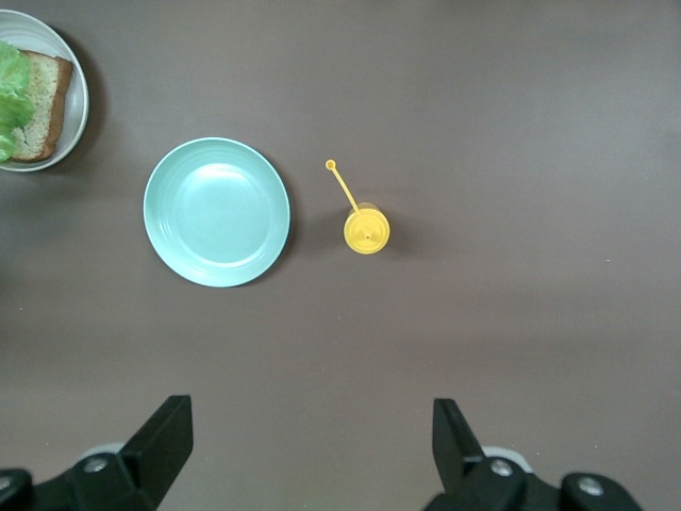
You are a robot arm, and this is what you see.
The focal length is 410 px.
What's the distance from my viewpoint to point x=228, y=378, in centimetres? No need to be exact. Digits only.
62

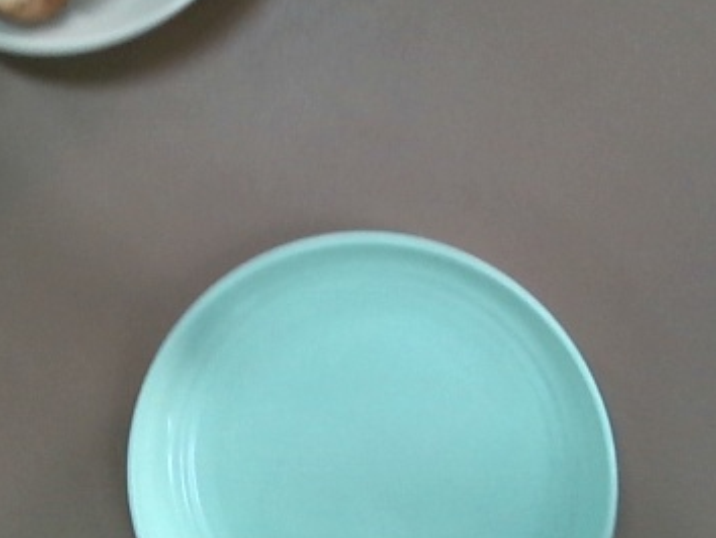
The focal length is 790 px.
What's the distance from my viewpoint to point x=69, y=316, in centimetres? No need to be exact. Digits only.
35

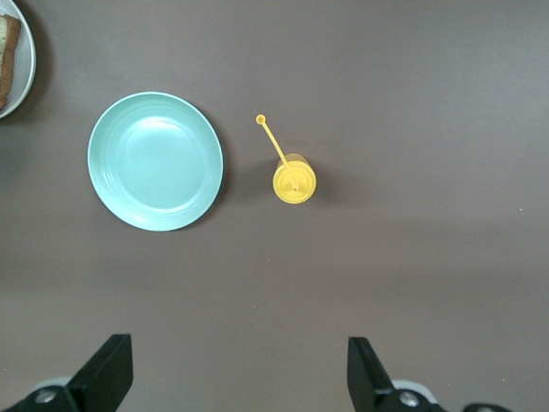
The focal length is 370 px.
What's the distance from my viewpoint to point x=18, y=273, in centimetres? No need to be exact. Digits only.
60

